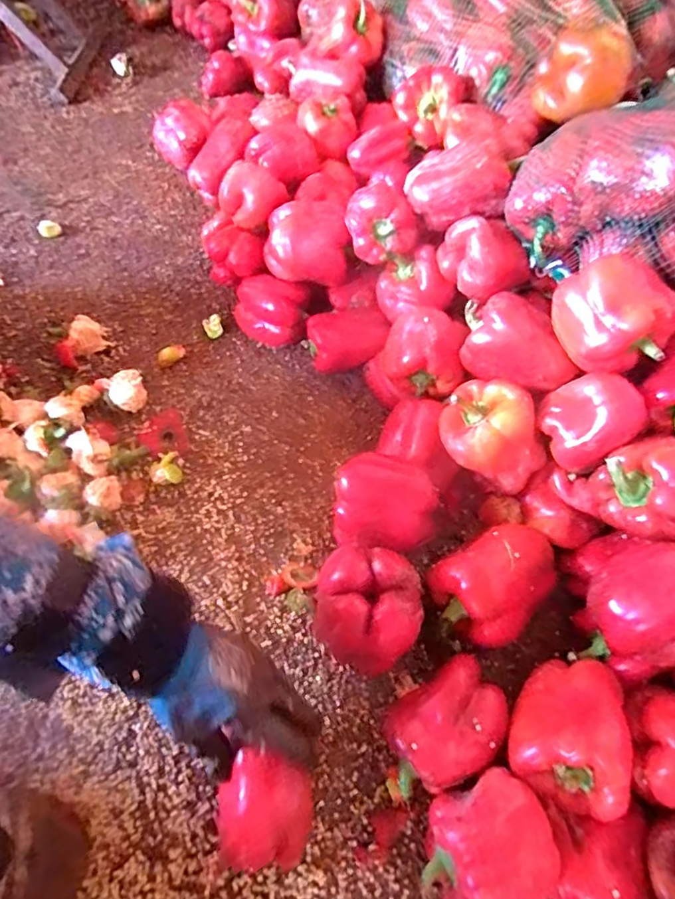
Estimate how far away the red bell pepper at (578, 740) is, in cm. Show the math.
Edge pixels: (595, 660), (596, 821)
True span ~ 13.7 cm
Span in the image = sqrt((596 - 595)**2 + (821 - 660)**2) = 161 px
Focal length ~ 520 px
Distance = focal length * true span / span in the image = 520 * 13.7 / 161 = 44.2 cm
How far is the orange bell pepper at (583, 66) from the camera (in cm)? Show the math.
Edge pixels: (535, 74), (632, 74)
True span ~ 12.2 cm
Span in the image = 632 - 535 = 97 px
Distance = focal length * true span / span in the image = 520 * 12.2 / 97 = 65.4 cm
